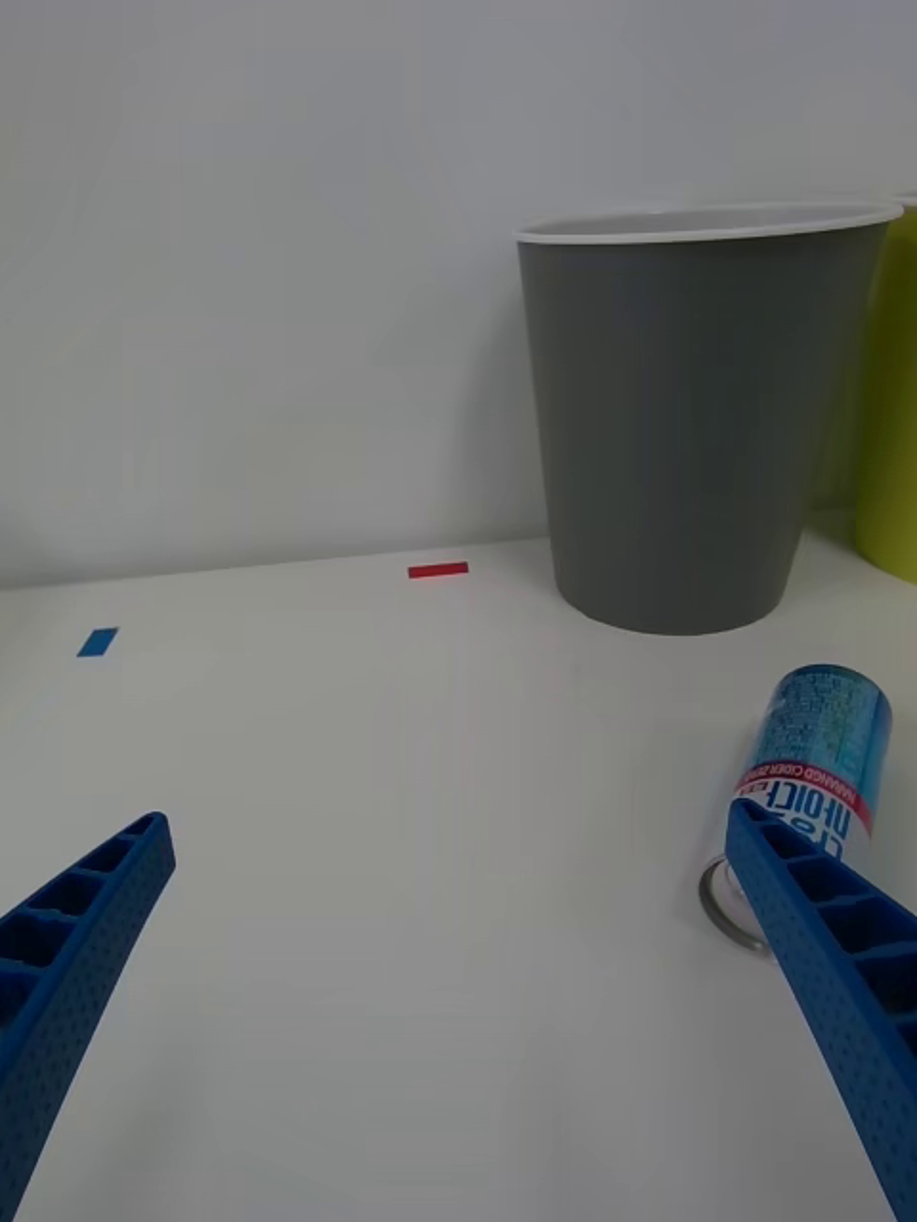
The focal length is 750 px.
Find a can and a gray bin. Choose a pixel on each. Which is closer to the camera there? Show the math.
Can: at (820, 753), depth: about 29.7 cm
Gray bin: at (682, 405), depth: about 39.1 cm
Depths: 29.7 < 39.1
Answer: can
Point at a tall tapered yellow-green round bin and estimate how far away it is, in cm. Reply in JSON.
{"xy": [887, 482], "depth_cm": 50.1}
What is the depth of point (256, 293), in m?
0.521
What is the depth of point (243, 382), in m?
0.550
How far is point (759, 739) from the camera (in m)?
0.324
